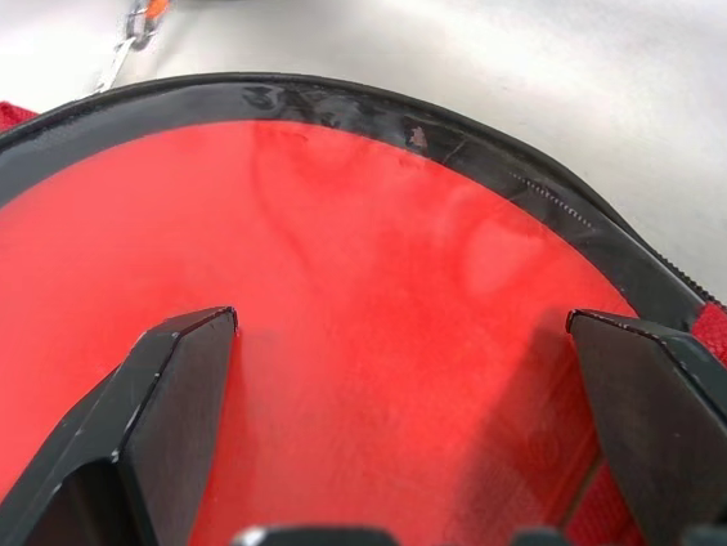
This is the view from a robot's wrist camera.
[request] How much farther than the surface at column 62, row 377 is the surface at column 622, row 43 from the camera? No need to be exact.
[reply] 0.08 m
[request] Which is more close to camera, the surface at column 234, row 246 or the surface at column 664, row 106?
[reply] The surface at column 234, row 246
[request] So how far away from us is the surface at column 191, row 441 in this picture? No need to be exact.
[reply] 0.08 m
